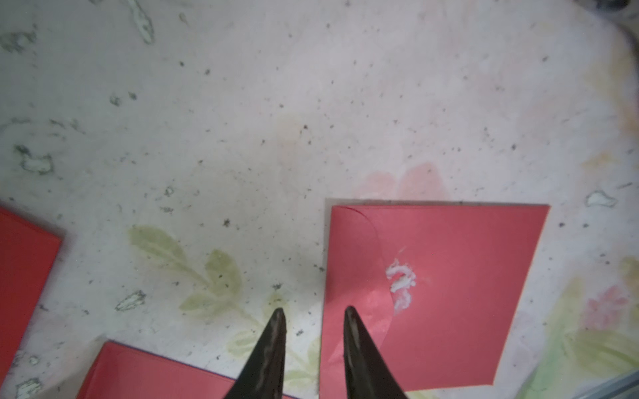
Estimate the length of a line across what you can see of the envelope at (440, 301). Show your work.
Physical span ≈ 10.7 cm
Edges: (324, 301), (518, 302)
Span in the image = √((518 − 324)² + (302 − 301)²) = 194 px
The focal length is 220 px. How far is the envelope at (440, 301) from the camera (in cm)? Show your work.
Distance from the camera = focal length × physical span / span in the image = 220 × 10.7 / 194 = 12.1 cm
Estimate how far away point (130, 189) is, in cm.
9.0
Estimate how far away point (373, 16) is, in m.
0.083
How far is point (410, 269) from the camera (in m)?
0.111
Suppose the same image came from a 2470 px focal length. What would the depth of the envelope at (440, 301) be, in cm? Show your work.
Distance from the camera = focal length × physical span / span in the image = 2470 × 10.7 / 194 = 136.2 cm
